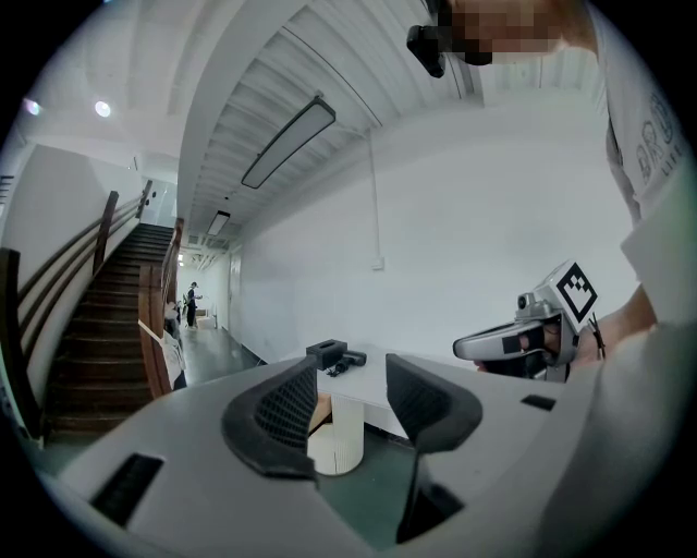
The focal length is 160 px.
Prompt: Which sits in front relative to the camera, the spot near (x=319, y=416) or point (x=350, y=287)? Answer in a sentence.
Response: The spot near (x=319, y=416) is nearer.

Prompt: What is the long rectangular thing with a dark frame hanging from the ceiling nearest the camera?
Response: A ceiling light fixture

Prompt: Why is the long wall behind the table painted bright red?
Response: That wall isn't red; it's white.

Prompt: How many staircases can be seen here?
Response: Just one

